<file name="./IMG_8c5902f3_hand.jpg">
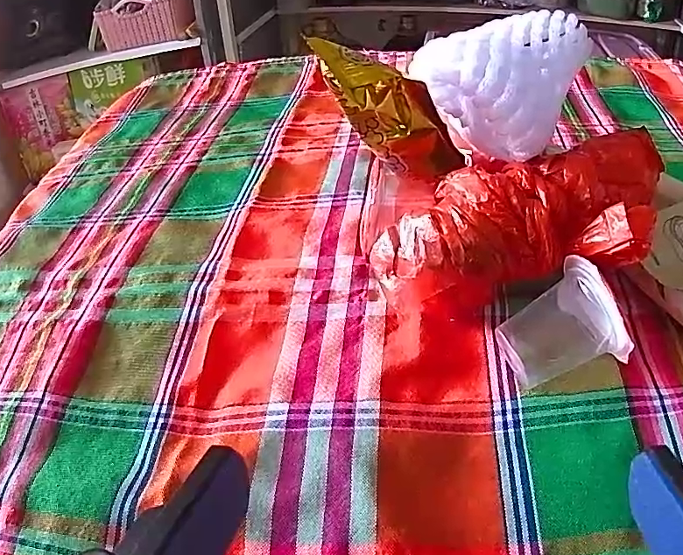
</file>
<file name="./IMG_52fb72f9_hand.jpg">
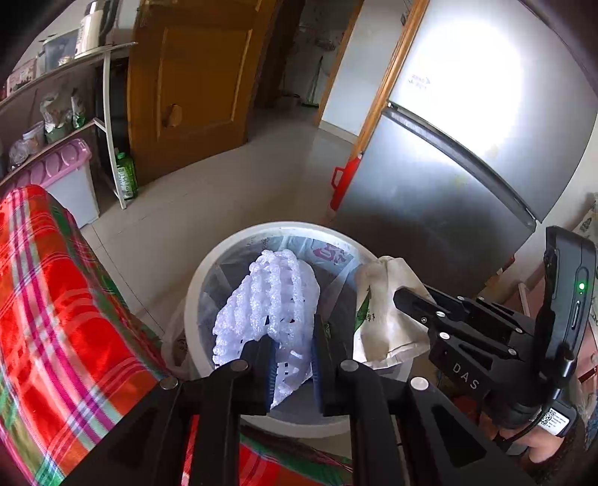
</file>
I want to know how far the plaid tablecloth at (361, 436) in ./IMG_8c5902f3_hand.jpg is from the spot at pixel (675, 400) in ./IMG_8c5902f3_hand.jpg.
12.3 centimeters
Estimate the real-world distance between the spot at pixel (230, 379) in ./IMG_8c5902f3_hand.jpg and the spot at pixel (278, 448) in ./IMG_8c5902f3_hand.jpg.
4.1 centimeters
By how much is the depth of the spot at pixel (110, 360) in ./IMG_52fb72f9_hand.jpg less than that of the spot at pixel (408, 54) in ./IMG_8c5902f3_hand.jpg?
35.8 centimeters
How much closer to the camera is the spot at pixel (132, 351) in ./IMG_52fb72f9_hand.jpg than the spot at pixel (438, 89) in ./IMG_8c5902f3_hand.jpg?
7.8 centimeters
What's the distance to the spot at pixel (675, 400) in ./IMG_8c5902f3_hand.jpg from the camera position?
17.6 centimeters
